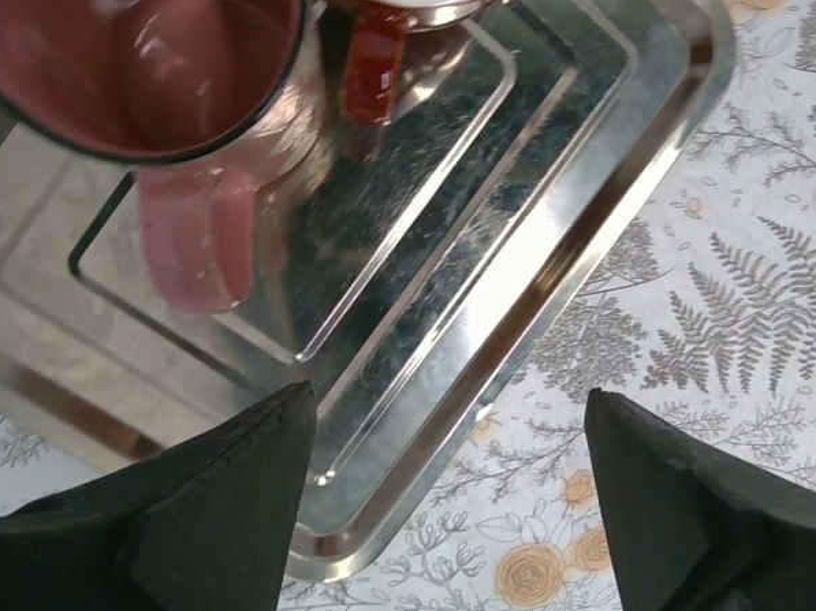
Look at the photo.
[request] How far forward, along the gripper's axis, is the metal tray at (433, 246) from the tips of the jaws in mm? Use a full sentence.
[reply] Depth-wise, along the approach, the metal tray at (433, 246) lies in front of the fingers by 131 millimetres.
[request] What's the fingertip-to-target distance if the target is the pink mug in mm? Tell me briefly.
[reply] The pink mug sits 194 millimetres from the gripper's fingertips.
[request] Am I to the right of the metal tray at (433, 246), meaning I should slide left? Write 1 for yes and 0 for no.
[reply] 1
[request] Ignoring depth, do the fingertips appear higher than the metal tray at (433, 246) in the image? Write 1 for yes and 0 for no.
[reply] 0.
